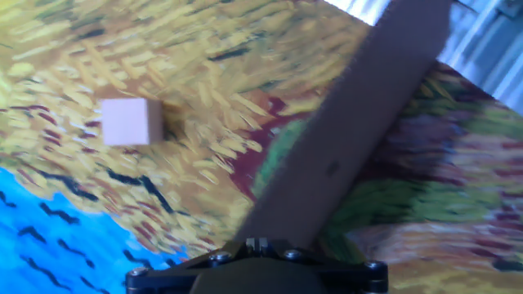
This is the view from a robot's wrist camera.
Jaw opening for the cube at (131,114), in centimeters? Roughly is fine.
8 centimeters
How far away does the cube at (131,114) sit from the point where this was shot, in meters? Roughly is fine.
0.48 meters
